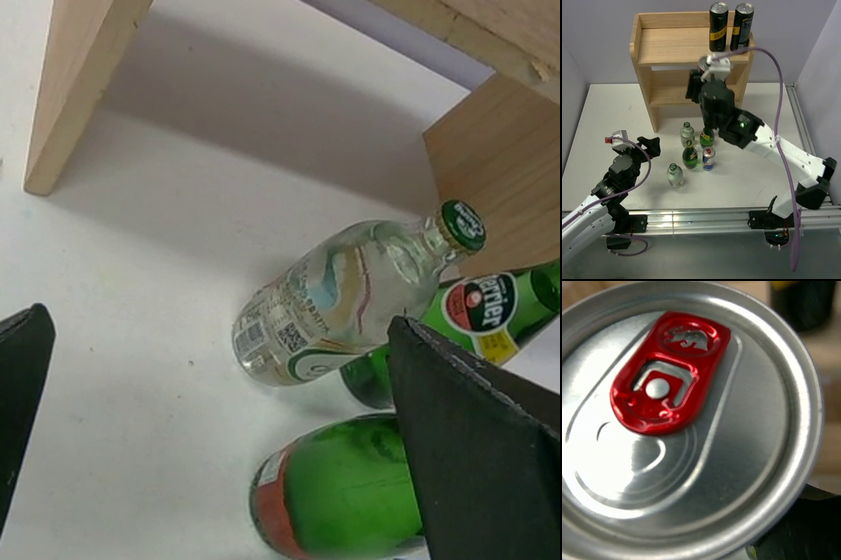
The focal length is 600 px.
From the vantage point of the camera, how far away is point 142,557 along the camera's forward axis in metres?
0.297

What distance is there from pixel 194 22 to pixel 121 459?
0.368 metres

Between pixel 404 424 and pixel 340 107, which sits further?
pixel 340 107

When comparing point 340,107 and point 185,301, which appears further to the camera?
point 340,107

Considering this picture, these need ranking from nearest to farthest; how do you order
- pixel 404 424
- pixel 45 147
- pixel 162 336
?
pixel 404 424, pixel 45 147, pixel 162 336

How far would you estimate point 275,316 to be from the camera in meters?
0.340

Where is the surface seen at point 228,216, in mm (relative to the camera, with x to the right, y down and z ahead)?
(-37, -46, 427)

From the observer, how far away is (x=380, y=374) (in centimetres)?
40.1

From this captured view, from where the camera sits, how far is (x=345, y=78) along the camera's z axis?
1.952ft

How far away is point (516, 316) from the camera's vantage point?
13.13 inches

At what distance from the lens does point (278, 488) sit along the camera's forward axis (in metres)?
0.315

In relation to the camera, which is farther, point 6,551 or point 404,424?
point 6,551

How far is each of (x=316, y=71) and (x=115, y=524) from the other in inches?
17.31

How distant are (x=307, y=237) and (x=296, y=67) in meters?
0.190

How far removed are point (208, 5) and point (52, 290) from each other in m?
0.324

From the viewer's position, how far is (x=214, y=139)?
452 millimetres

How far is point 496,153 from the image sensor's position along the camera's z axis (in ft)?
1.804

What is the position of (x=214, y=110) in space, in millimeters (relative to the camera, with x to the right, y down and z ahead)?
(-52, -134, 467)

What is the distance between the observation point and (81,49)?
10.62 inches

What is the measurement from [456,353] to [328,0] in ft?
1.965

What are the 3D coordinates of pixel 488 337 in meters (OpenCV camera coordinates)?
(0.116, 0.032, 0.342)

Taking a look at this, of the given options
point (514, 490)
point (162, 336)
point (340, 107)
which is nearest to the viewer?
point (514, 490)

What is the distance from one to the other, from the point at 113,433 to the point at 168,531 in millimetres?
57
